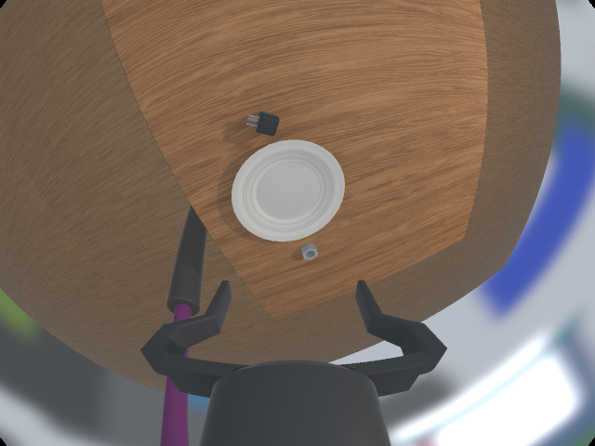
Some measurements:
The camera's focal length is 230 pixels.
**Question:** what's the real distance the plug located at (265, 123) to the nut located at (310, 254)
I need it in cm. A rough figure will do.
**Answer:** ~31 centimetres

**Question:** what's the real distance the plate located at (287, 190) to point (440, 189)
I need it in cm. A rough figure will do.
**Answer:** ~39 centimetres

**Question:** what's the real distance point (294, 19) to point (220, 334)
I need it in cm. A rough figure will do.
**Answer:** ~284 centimetres

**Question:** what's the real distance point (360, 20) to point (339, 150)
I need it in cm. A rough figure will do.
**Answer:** ~23 centimetres

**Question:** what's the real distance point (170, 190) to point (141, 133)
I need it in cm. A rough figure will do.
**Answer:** ~41 centimetres

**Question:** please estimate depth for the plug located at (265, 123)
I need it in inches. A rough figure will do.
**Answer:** ~12 inches

